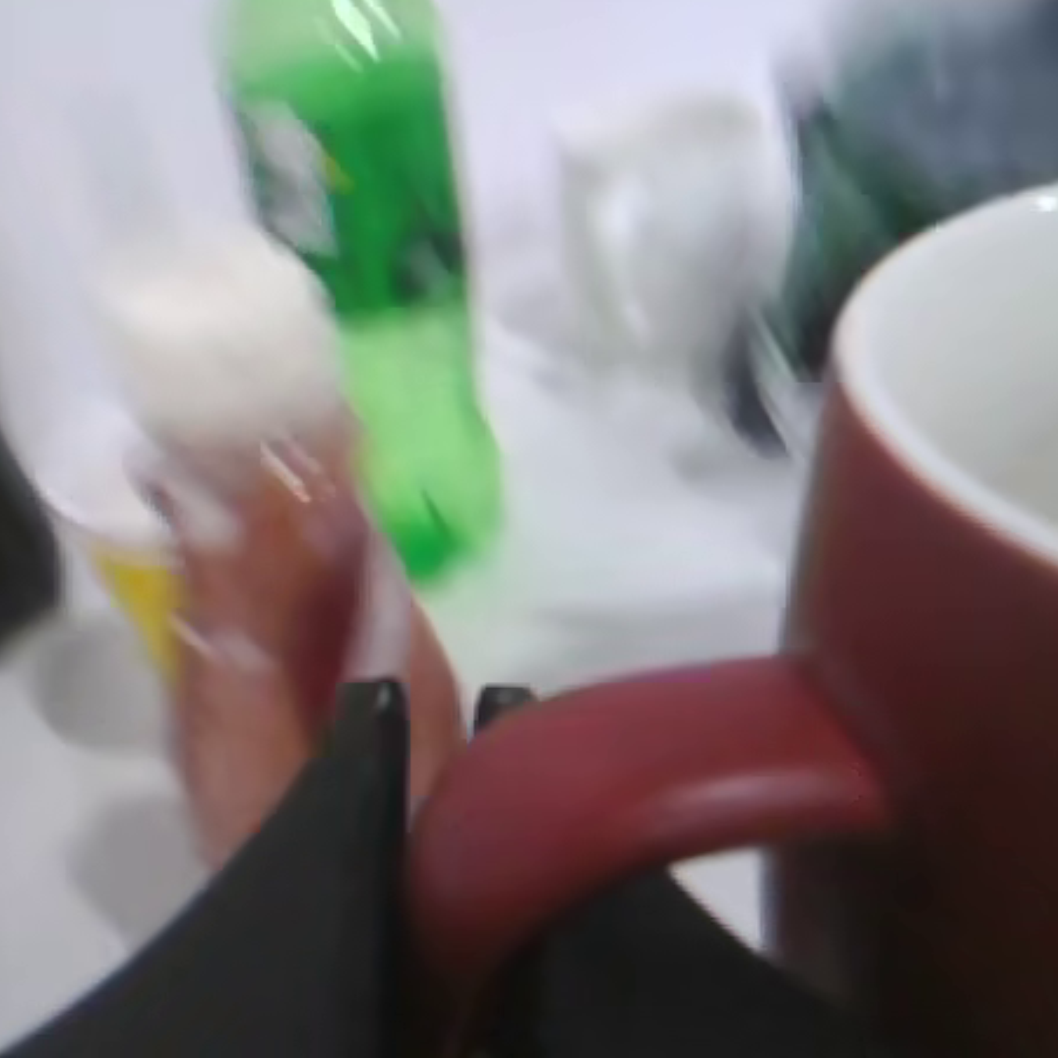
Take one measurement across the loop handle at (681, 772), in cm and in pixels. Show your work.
Physical span: about 3.1 cm
Edges: (411, 871), (834, 717)
Span in the image = sqrt((834 - 411)^2 + (871 - 717)^2) = 450 px
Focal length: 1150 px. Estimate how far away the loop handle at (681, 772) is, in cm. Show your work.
Distance = focal length * physical span / span in the image = 1150 * 3.1 / 450 = 7.9 cm
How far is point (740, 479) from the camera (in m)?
0.40
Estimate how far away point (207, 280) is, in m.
0.18
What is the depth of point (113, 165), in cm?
44.9
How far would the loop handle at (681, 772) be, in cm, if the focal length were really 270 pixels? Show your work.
Distance = focal length * physical span / span in the image = 270 * 3.1 / 450 = 1.9 cm
